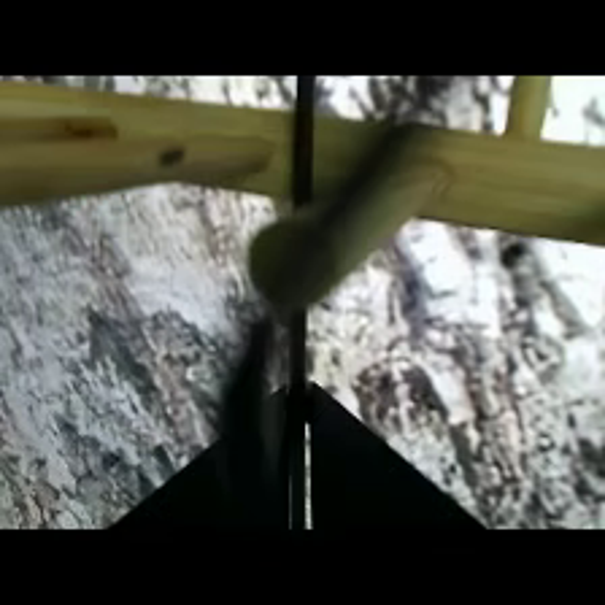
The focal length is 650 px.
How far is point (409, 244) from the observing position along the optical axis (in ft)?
0.511

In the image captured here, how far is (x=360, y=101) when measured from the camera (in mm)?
152

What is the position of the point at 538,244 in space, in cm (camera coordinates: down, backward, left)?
(-1.5, -14.6, -5.8)

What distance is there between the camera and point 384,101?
0.491 feet

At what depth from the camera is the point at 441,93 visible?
145 millimetres

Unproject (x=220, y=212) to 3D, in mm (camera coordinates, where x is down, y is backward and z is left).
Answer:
(-27, -172, 17)

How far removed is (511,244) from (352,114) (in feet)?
0.156

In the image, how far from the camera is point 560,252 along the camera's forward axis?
0.145 m

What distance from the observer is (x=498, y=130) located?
5.62 inches

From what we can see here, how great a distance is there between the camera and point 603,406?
14.9 cm

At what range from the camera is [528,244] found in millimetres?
147

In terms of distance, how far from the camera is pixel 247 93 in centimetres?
16.1

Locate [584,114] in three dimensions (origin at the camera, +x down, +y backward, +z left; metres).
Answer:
(-0.042, -0.137, -0.064)
